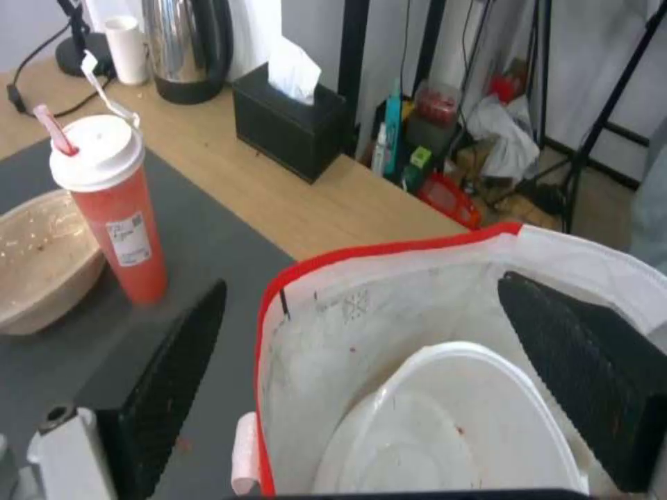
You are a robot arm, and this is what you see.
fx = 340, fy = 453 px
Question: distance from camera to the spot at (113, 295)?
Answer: 0.485m

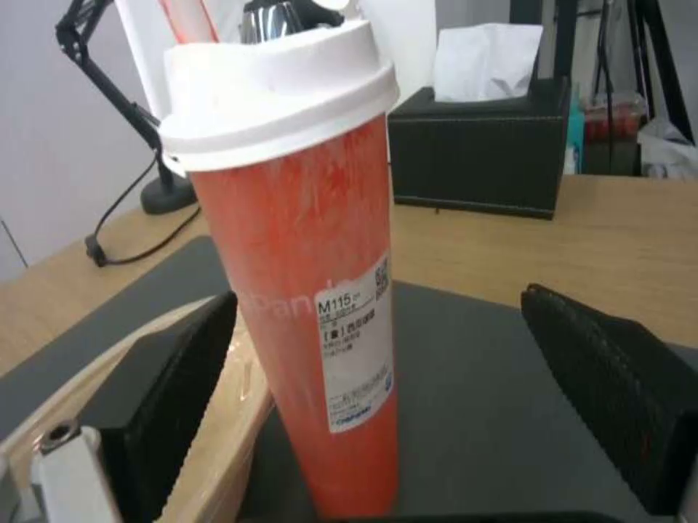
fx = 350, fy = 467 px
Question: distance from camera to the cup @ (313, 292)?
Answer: 0.126m

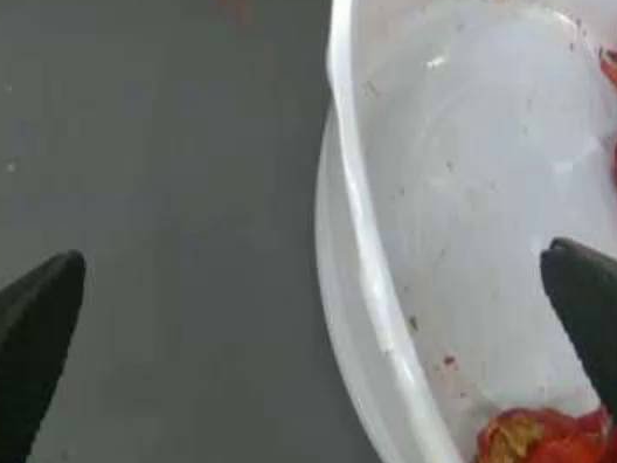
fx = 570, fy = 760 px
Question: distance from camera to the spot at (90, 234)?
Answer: 0.198m

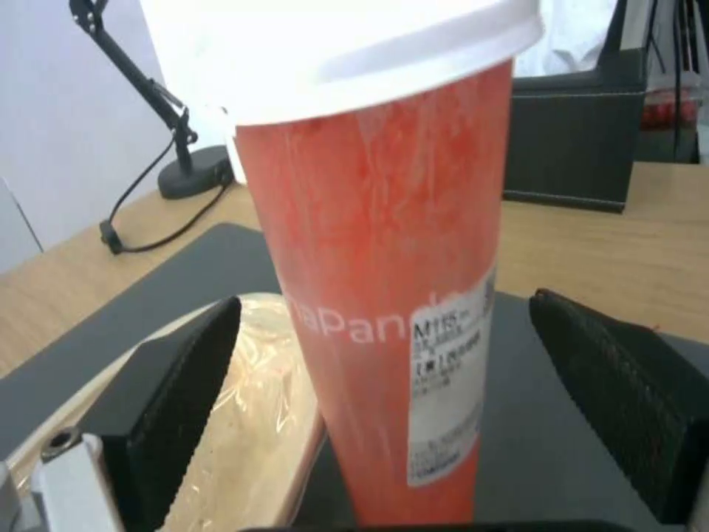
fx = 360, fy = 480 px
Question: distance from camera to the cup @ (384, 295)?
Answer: 0.085m

